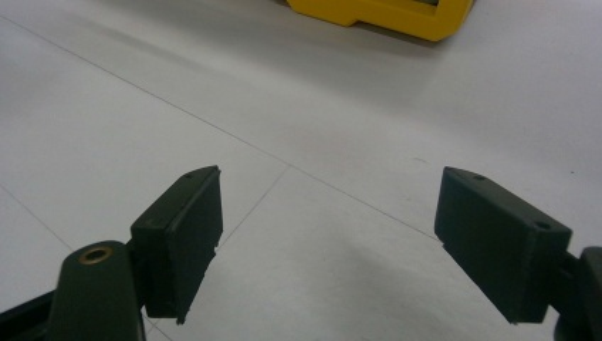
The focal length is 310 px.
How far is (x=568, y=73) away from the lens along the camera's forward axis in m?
0.208

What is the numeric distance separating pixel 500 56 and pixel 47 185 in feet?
0.978

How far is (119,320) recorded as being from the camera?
47 millimetres

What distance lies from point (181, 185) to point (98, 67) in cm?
19.7

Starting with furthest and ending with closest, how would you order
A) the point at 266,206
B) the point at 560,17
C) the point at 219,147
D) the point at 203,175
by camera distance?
the point at 560,17, the point at 219,147, the point at 266,206, the point at 203,175

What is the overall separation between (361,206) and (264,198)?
48 mm

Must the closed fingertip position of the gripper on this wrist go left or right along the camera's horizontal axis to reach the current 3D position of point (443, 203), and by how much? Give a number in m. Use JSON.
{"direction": "right", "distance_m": 0.036}

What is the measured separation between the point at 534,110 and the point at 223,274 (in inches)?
7.96

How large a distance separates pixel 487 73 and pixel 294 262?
0.604 ft

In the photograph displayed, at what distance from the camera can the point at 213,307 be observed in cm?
12.5

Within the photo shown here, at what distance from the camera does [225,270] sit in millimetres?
134

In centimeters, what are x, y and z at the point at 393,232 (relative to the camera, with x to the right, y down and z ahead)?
(4.3, 2.9, 14.2)

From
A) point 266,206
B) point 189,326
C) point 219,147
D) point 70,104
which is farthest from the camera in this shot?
point 70,104

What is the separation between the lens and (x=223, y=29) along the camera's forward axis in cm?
25.0

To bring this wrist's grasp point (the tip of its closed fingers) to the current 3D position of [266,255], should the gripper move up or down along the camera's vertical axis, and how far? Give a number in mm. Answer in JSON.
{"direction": "down", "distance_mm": 31}

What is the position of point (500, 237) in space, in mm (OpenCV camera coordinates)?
(47, 16, 73)

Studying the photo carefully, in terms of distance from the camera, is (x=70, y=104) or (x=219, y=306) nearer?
(x=219, y=306)

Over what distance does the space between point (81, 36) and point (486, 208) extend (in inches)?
12.08

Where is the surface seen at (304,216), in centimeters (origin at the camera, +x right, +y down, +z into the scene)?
(0.2, 2.2, 14.8)

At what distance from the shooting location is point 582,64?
213 mm

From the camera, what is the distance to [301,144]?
6.89 inches

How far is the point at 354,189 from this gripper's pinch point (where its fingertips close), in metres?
0.048

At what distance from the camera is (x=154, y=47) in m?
0.237

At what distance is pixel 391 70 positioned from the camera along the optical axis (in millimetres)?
213

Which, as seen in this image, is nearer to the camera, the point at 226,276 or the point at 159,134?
the point at 226,276

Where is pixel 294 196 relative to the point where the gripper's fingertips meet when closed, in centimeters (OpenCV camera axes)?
(-1.2, 0.7, 4.3)
